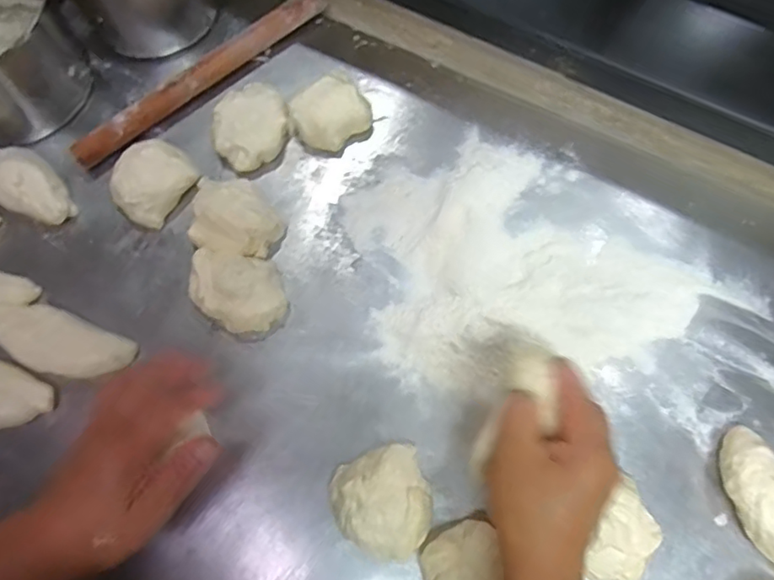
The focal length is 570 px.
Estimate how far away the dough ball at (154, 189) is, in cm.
53.6
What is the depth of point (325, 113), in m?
0.55
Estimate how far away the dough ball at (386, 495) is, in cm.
44.0
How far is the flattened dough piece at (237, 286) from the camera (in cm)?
49.6
